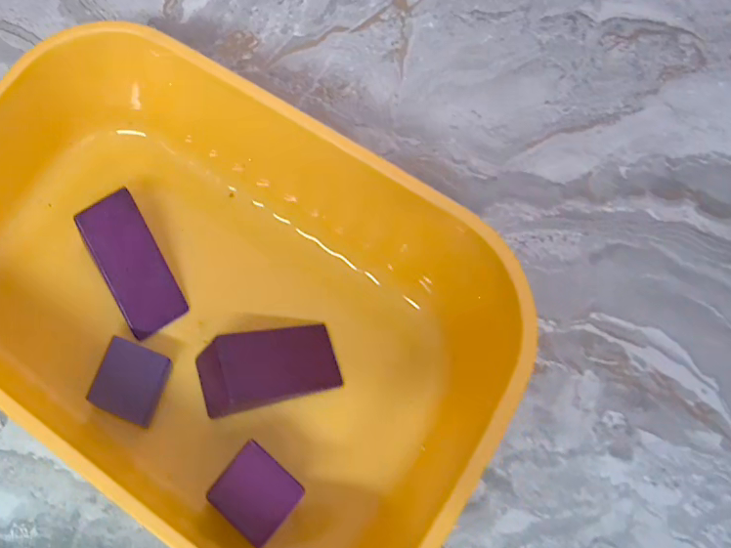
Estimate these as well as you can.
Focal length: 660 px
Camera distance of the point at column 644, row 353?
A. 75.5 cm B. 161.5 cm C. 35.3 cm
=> C. 35.3 cm
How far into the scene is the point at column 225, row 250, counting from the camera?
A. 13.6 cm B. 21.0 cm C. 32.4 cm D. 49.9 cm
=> C. 32.4 cm
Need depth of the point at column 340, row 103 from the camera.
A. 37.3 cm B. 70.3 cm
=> A. 37.3 cm
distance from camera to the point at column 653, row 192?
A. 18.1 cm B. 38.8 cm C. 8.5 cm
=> B. 38.8 cm
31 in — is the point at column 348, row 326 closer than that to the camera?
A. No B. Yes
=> B. Yes
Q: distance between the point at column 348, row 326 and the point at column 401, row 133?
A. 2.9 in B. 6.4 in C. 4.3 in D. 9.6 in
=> C. 4.3 in
